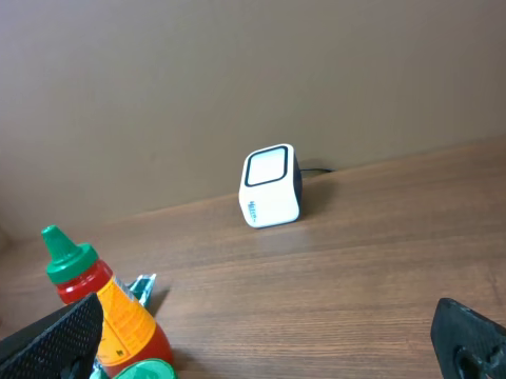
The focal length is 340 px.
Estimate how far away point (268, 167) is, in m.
0.552
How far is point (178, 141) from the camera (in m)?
0.683
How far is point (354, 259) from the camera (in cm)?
40.0
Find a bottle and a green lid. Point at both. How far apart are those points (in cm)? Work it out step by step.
Bottle: at (134, 342), depth ≈ 30.9 cm
Green lid: at (75, 257), depth ≈ 28.5 cm
Gap in the image plane ≈ 9.2 cm
Depth gap = 30.9 - 28.5 = 2.4 cm
Distance = sqrt(gap in the image plane^2 + depth gap^2) = sqrt(9.2^2 + 2.4^2) = 9.5 cm
